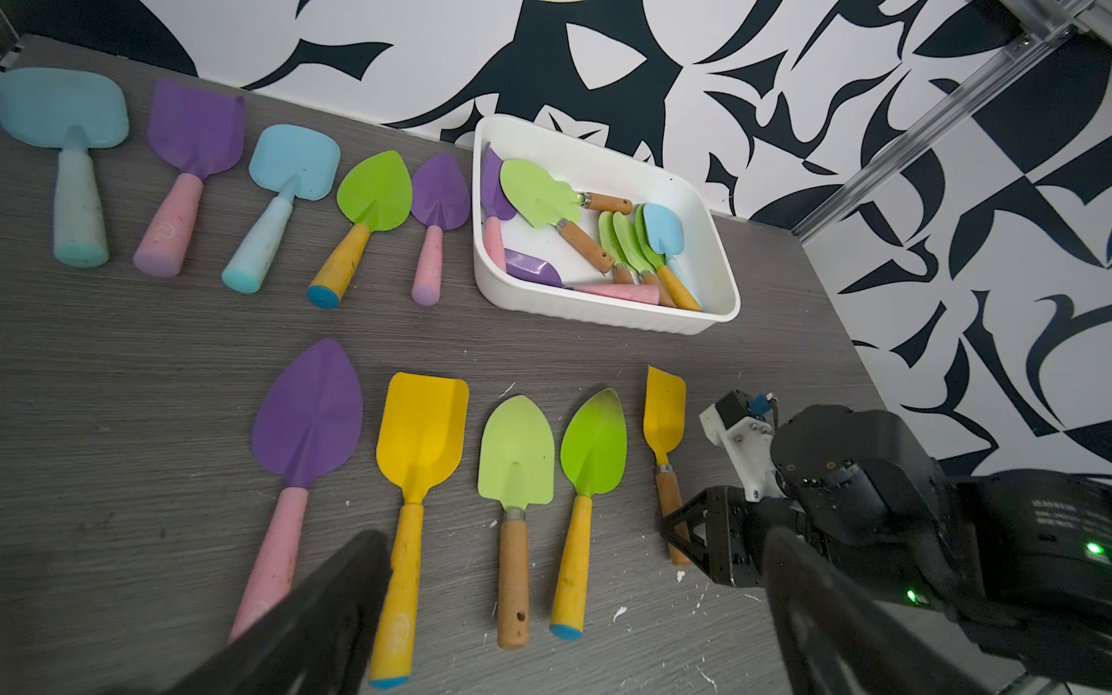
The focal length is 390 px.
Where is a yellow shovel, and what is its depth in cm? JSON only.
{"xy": [426, 401], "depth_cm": 33.6}
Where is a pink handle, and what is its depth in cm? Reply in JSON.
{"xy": [160, 254], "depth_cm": 29.4}
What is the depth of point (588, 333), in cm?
47.3
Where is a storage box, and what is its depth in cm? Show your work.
Pixel: (592, 167)
Endpoints: (473, 206), (721, 246)
Size in the image = sqrt((721 - 473)**2 + (246 - 206)**2) = 251 px
Real size ~ 34.4 cm
Depth = focal length * real size / size in the image = 390 * 34.4 / 251 = 53.5 cm
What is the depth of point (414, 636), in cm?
27.7
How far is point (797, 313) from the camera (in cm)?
69.9
